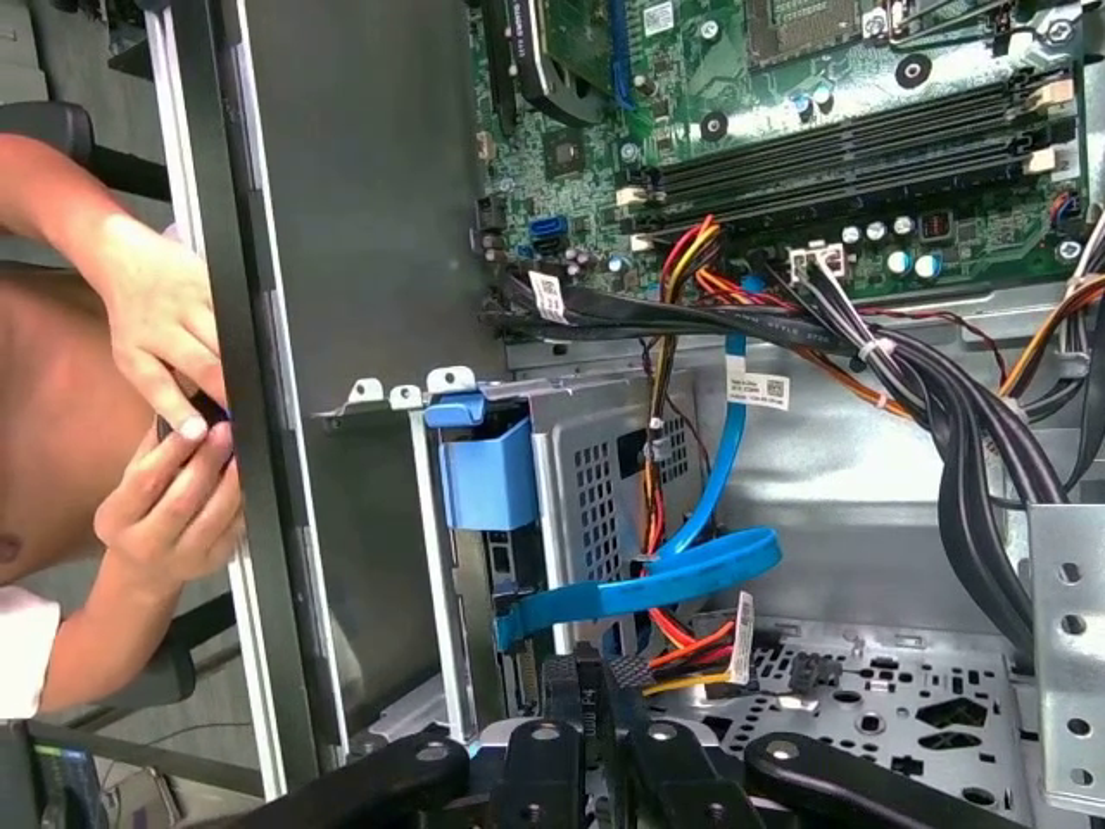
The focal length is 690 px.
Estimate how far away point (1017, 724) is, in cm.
22.7
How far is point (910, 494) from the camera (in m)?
0.282
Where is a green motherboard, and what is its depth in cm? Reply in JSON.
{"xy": [746, 85], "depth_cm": 27.9}
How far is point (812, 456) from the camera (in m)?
0.300
